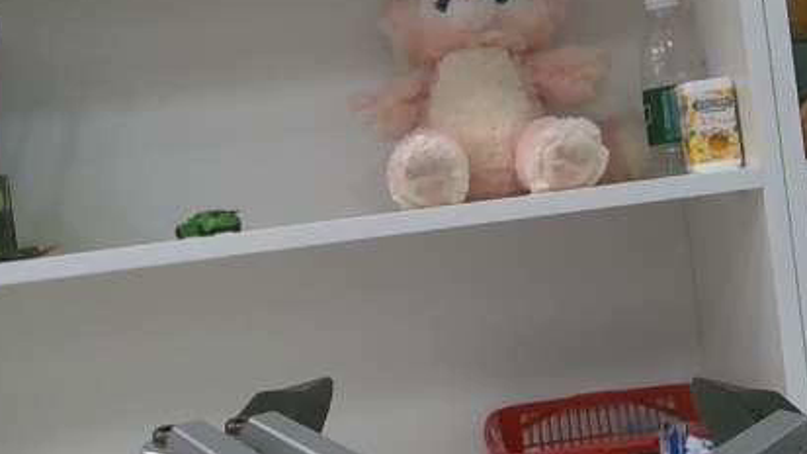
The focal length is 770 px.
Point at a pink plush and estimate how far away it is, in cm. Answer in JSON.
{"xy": [473, 24], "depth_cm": 74.3}
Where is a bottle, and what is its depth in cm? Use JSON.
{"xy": [669, 59], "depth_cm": 72.5}
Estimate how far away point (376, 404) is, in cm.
87.2
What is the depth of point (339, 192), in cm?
86.6
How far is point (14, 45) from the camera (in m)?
0.86
